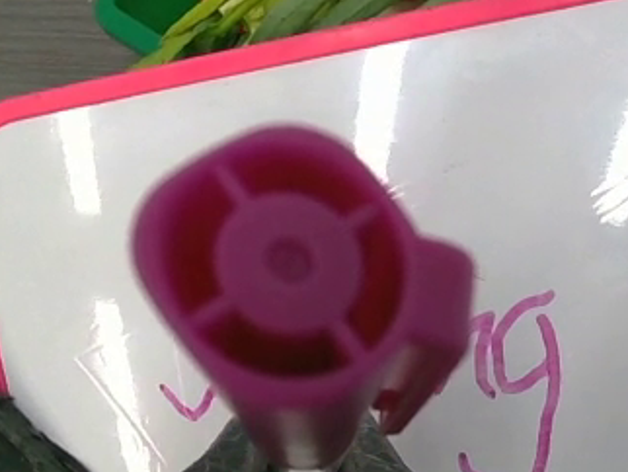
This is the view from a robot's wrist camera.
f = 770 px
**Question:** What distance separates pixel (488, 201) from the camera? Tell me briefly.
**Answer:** Maybe 6.7 inches.

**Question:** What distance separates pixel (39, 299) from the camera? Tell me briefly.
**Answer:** Maybe 7.9 inches.

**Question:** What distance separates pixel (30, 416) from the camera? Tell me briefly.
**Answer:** Maybe 8.0 inches.

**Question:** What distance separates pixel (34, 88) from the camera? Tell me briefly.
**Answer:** Maybe 18.1 inches.

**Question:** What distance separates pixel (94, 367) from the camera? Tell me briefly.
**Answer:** Maybe 7.8 inches.

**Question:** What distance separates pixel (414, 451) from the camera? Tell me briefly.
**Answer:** Maybe 7.0 inches.

